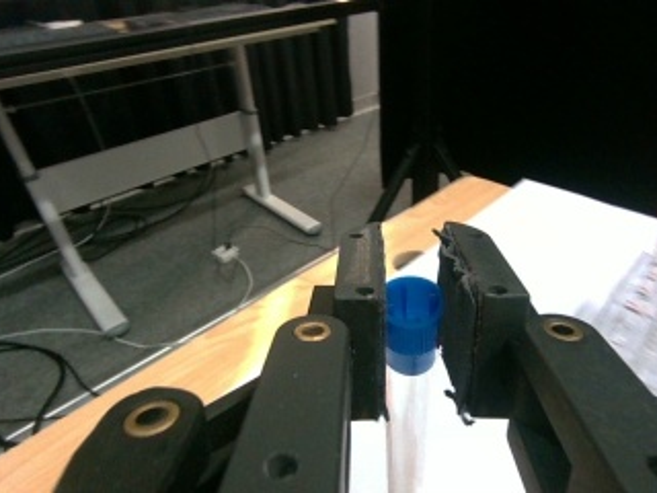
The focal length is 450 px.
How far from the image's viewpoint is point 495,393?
0.252ft

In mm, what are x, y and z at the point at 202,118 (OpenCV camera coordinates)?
(-567, -584, 2087)

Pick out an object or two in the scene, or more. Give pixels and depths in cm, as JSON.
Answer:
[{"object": "blue-capped test tube", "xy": [411, 329], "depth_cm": 9.0}]

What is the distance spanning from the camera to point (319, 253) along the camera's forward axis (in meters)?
1.605

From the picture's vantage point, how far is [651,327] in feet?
1.019

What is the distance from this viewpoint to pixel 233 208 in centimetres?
193.1

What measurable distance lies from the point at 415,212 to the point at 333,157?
172.5 cm

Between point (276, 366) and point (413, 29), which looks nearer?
point (276, 366)

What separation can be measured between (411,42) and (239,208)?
0.970 m

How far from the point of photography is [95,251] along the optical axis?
1.749 meters

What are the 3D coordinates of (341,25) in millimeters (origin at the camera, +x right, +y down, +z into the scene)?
(77, -1189, 2398)

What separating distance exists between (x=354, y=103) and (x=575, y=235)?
2427mm

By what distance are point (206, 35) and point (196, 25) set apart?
1.19 inches

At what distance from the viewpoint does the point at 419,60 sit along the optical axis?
1365mm

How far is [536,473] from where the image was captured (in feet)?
0.206

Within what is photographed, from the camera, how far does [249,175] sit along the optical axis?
7.172ft

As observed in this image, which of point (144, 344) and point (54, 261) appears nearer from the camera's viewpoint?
point (144, 344)

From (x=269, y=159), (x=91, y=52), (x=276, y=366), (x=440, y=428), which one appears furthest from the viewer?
(x=269, y=159)
